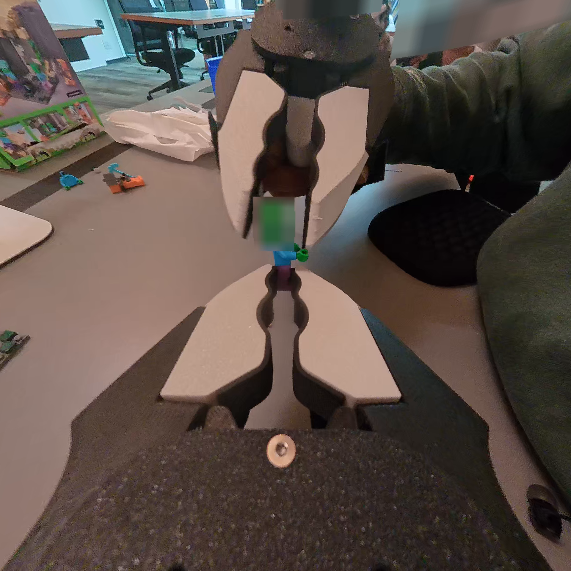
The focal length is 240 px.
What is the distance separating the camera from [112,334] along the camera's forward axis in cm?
19.7

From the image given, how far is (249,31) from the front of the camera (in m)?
0.14

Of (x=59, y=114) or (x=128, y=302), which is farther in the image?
(x=59, y=114)

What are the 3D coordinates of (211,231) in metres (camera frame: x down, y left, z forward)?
(-0.065, 0.089, 0.288)

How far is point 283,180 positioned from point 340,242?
0.12m

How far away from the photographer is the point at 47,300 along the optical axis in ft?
0.71

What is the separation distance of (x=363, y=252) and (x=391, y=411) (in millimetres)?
229

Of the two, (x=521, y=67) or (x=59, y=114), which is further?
(x=59, y=114)

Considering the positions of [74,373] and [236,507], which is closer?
[236,507]

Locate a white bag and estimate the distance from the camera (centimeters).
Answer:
(160, 133), 42.0 centimeters

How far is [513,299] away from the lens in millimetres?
179

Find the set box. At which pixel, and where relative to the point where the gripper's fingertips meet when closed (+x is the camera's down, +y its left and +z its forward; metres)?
[40, 102], offset (-0.278, 0.383, 0.232)

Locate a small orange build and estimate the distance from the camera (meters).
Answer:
(123,182), 0.333 meters

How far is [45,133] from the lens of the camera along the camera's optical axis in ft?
1.27

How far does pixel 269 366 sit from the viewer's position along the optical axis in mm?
74

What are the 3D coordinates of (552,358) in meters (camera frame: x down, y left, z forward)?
(0.044, -0.160, 0.144)

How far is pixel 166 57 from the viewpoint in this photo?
2.52 m

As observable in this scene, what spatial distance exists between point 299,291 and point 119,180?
356 mm

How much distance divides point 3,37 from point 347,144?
0.54 meters

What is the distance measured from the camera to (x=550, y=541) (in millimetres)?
126
